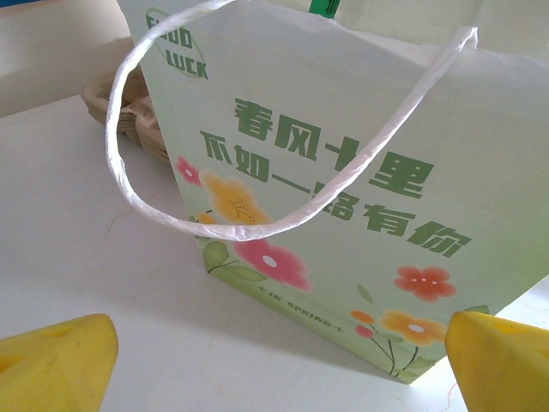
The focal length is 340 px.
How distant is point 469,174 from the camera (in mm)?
115

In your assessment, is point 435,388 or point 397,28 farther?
point 435,388

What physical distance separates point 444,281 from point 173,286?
24.9cm

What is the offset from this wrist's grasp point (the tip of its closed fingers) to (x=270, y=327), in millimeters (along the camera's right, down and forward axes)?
(-6, 75, 209)

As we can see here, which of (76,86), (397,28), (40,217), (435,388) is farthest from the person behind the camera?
(76,86)

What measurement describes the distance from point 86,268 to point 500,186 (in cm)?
35.6

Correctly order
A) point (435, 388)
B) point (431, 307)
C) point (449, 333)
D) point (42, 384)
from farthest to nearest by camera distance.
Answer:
point (435, 388) → point (431, 307) → point (449, 333) → point (42, 384)

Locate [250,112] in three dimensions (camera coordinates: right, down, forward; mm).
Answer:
(-11, -41, 147)

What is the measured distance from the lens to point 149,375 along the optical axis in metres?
0.274

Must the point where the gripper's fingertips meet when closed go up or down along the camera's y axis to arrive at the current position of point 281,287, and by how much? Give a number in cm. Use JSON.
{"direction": "down", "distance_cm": 3.0}

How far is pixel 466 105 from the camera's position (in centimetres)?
9.9

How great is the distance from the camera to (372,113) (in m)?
0.115

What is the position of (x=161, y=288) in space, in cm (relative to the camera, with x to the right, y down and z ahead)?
(-11.0, 8.0, 32.5)

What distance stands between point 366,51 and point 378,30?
129mm

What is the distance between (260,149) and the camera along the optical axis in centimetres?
16.0

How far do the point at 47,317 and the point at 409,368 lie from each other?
12.38 inches

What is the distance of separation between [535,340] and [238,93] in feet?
0.417

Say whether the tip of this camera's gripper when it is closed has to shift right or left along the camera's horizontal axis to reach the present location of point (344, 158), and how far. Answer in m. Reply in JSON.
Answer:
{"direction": "right", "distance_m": 0.026}

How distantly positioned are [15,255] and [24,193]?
0.306 ft

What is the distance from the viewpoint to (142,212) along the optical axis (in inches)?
3.77

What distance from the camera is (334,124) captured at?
0.417ft

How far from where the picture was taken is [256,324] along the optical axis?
0.304 metres

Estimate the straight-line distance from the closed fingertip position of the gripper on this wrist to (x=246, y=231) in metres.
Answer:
0.029

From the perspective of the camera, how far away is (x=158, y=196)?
1.325 feet

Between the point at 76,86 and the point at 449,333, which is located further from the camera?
the point at 76,86

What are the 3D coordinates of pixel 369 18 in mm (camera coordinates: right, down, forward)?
(58, -116, 207)

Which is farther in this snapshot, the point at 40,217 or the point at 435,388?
the point at 40,217
